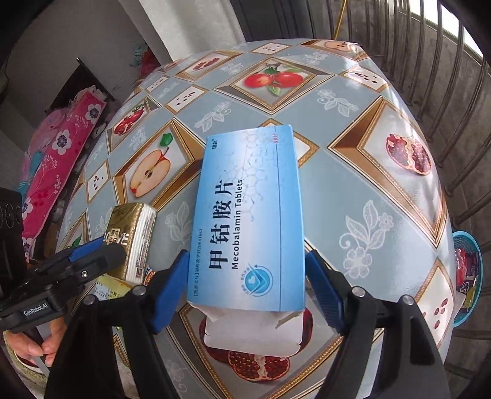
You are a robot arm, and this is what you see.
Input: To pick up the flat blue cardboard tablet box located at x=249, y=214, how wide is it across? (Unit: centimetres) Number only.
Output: 6.6
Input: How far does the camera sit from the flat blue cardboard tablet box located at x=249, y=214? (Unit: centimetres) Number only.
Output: 10.9
